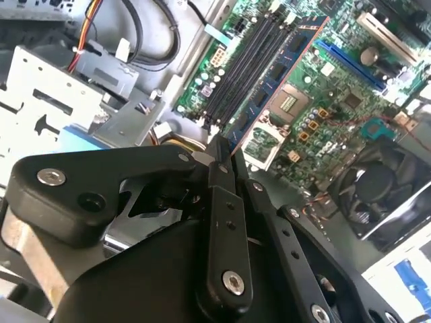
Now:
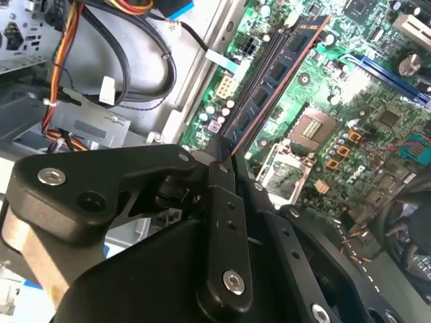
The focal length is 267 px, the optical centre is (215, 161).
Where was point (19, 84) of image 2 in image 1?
[55, 31]
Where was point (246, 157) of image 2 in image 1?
[232, 122]
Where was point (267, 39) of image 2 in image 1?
[255, 20]
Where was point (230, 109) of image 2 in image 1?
[221, 77]
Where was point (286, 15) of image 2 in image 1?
[271, 3]
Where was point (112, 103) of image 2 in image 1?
[125, 61]
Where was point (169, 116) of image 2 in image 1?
[170, 80]
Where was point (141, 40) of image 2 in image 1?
[154, 12]
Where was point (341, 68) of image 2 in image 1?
[313, 52]
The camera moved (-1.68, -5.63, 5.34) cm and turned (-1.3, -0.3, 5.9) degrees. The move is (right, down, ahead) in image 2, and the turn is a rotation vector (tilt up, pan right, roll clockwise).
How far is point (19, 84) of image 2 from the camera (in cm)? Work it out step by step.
Match in image 1: (55, 31)
Lens distortion: small
With the camera's turn undone = (55, 31) rotated by (1.3, 0.3, -5.9) degrees = (42, 41)
Parallax in y = 41 - 84 = -43 px
Pixels from centre = 41 - 161 = -120 px
Depth = (focal length * move down - pixels from centre * move ahead) / parallax = (267 * (-5.63) - (-120) * 5.34) / (-43) = (-1503.21 - (-640.8)) / (-43) = -862.41 / (-43) = 20.1 cm
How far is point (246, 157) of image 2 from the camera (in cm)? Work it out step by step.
Match in image 1: (232, 122)
Lens distortion: small
With the camera's turn undone = (232, 122) rotated by (1.3, 0.3, -5.9) degrees = (229, 114)
Parallax in y = 114 - 157 = -43 px
Pixels from centre = 114 - 161 = -47 px
Depth = (focal length * move down - pixels from centre * move ahead) / parallax = (267 * (-5.63) - (-47) * 5.34) / (-43) = (-1503.21 - (-250.98)) / (-43) = -1252.23 / (-43) = 29.1 cm
